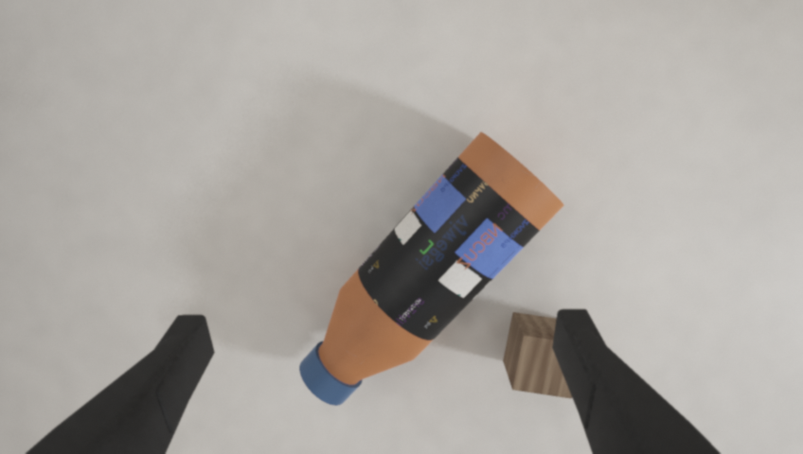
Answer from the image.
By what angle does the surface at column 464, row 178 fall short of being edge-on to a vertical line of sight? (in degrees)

41

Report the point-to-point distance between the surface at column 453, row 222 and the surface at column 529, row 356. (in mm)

82

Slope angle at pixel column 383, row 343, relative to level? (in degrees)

7

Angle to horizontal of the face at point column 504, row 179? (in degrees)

17

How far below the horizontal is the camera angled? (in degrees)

77

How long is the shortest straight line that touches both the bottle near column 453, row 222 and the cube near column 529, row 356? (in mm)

30

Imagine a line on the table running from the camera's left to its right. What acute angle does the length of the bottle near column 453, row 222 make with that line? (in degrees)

49

